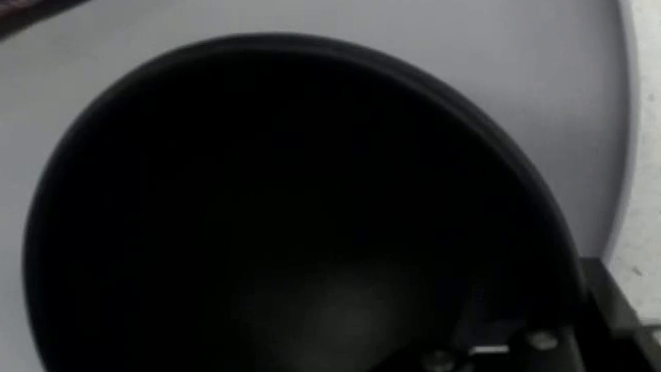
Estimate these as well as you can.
**Looking at this photo, what's the depth of the black bowl at x=276, y=205?**
19 cm

**Tell me if the spot at x=412, y=312 is beyond 30 cm from the camera. (Y/N)**
N

**The black bowl at x=276, y=205 and the spot at x=552, y=114: distance?**
8 cm

**I want to know how far the spot at x=504, y=123 is from the camera.**
22 cm

**Compute the depth of the spot at x=24, y=30 in camera coordinates.**
25 cm

